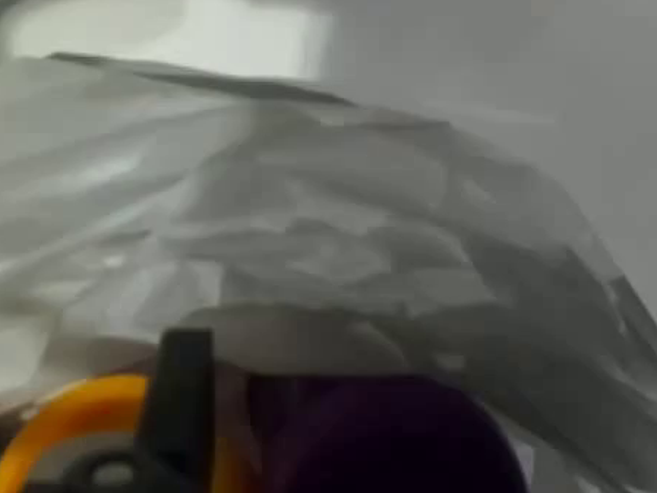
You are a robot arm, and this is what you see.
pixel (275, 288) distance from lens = 6 inches
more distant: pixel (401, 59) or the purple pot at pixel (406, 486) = pixel (401, 59)
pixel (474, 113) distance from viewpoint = 8 inches
